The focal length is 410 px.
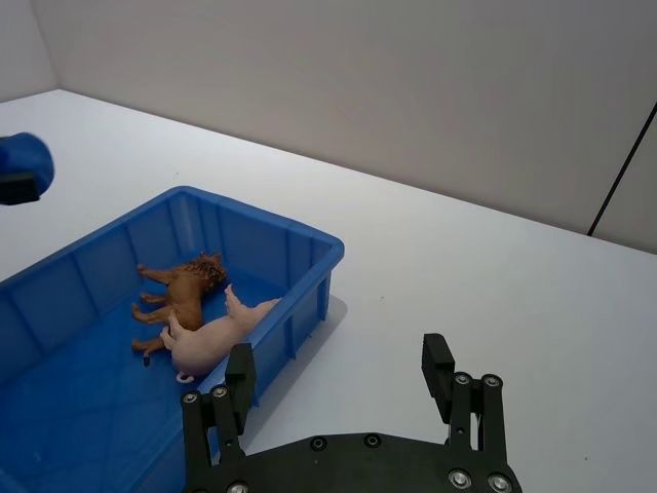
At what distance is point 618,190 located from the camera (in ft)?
1.44

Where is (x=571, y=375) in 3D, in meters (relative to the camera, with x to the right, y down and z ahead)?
(0.191, 0.100, 0.312)

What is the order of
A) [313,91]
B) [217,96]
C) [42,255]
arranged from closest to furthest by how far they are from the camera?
[42,255]
[313,91]
[217,96]

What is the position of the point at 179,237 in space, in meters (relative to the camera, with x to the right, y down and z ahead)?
(-0.142, -0.009, 0.388)

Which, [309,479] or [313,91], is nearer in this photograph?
[309,479]

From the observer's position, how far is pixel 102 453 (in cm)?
25.1

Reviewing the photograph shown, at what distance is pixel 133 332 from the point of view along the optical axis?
12.79 inches

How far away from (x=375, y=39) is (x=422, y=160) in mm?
159

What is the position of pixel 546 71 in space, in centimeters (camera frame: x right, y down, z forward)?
(22.8, -18.2, 41.5)

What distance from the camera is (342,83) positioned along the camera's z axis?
0.53m

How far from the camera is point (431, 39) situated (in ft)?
1.48

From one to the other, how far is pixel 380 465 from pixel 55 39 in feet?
3.06

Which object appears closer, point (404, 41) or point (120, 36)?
point (404, 41)

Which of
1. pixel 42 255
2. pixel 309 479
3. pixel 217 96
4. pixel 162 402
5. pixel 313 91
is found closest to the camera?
pixel 309 479

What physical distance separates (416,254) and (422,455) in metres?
0.33

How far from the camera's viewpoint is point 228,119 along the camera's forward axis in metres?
0.65

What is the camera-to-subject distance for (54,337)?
0.30 metres

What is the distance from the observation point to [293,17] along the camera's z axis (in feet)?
1.68

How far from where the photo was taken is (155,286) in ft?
1.20

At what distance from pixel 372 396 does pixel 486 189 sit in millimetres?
330

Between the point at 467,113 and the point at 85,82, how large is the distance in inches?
27.92

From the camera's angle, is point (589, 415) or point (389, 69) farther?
point (389, 69)

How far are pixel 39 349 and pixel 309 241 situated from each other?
216mm
